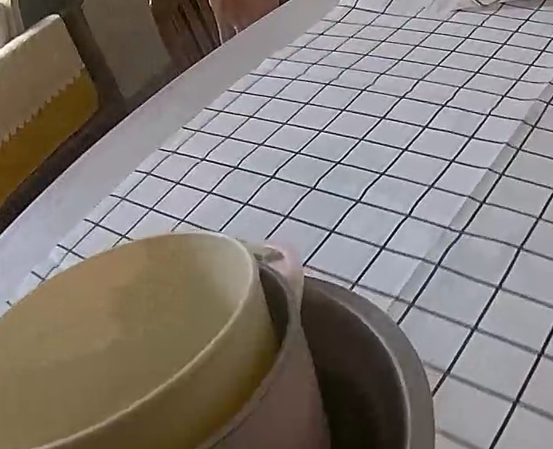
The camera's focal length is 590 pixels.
Between pixel (36,56) and pixel (56,271), the more distant from the lens is pixel (36,56).
Between pixel (137,85) and pixel (285,236), the object deeper in the scene is pixel (137,85).
Pixel (192,104) is farther from the camera than pixel (257,154) by 0.127 meters.
Pixel (59,287) has a depth from the camera of 0.201 meters.
Between pixel (56,271) and pixel (192,104), the distance is 0.275 meters.
Straight-line distance, pixel (285,236) to pixel (59,287): 0.307 meters.
